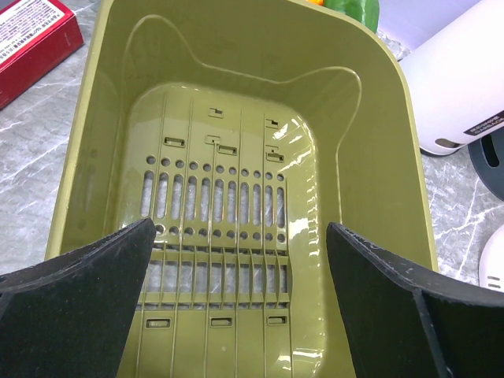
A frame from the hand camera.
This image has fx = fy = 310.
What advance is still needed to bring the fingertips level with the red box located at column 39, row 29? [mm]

246 mm

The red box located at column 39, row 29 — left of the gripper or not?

yes

